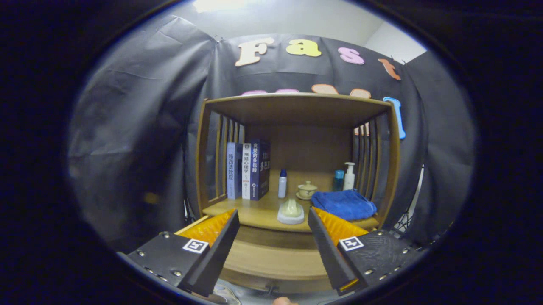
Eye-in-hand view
- How do the wooden cabinet at (392, 169) and the small white bottle at (282, 184) compare, which is closer to the camera? Tell me briefly.
- Looks like the wooden cabinet.
- Does the folded blue towel at (343, 204) or pixel (201, 101) sit farther from the camera? Answer in a sentence.
- Pixel (201, 101) is farther.
- Based on this photo, what's the distance between the small white bottle at (282, 184) and the folded blue towel at (343, 204) in centimeters? Tell me briefly.
- ~26.6 cm
- Which is farther away in this picture, the pump bottle at (349, 176) or pixel (359, 234)? Answer in a sentence.
- That would be the pump bottle at (349, 176).
- Is it the case that the lidded teacup at (307, 189) is closer to the camera than pixel (331, 178)? (Y/N)
- Y
- Can you tell how far pixel (364, 227) is from the camera in centimeters? Answer in a sentence.
- The depth is 27.2 cm.
- Can you tell if pixel (353, 208) is closer to the camera than pixel (194, 190)? (Y/N)
- Y
- Tell me the distance between pixel (364, 227) and the pump bottle at (349, 176). [centimeters] Tell me briefly.
- About 27.4 cm, straight-line.
